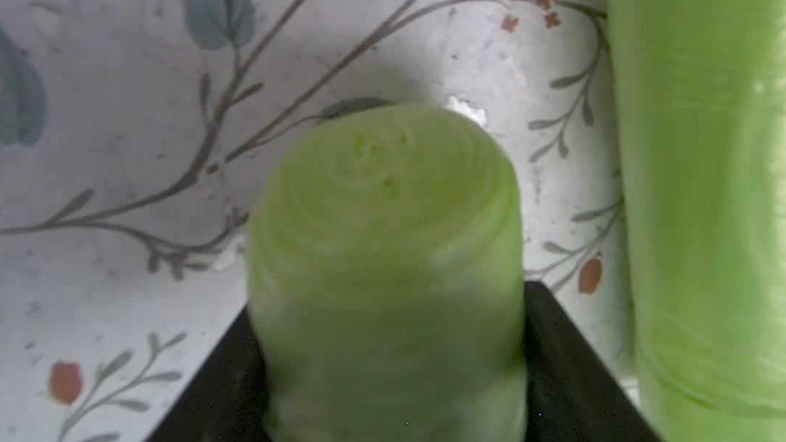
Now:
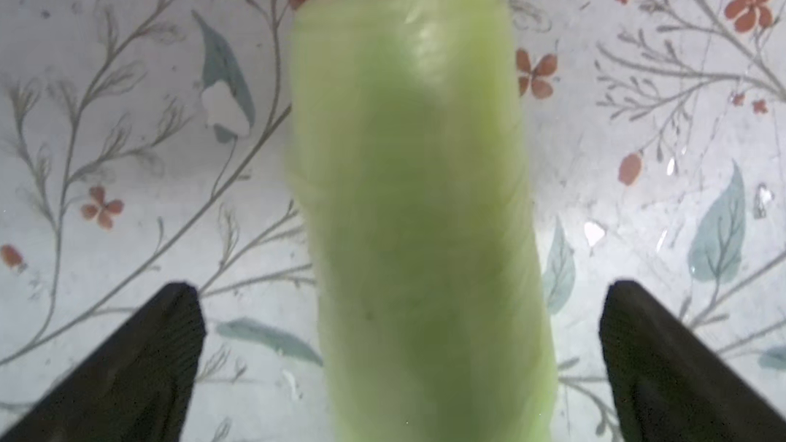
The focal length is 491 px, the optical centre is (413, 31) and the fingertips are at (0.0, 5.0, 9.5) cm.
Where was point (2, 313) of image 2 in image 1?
out of view
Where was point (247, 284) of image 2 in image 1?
out of view
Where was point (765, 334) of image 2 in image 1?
[313, 94]
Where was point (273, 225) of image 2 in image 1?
out of view
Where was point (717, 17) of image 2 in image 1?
out of view
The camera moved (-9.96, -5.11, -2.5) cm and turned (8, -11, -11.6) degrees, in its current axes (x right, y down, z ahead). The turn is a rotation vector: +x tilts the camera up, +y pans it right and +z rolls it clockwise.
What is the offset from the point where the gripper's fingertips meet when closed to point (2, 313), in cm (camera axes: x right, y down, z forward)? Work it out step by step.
Match in image 1: out of view, so can't triangulate
Depth by eye ≈ 14.7 cm
Right of the camera ≈ -12.3 cm
Down from the camera ≈ 8.0 cm
From the fingertips = (right, down, depth) - fingertips = (-12.3, 8.0, 14.7) - (0.0, 5.0, 9.5) = (-12.3, 3.0, 5.2) cm
Would the fingertips close on that exact spot? no
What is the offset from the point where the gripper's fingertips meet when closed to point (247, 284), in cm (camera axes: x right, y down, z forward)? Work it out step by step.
Match in image 1: out of view, so can't triangulate
Depth by eye ≈ 14.0 cm
Right of the camera ≈ -4.7 cm
Down from the camera ≈ 6.8 cm
From the fingertips = (right, down, depth) - fingertips = (-4.7, 6.8, 14.0) - (0.0, 5.0, 9.5) = (-4.7, 1.8, 4.5) cm
Would the fingertips close on that exact spot? no
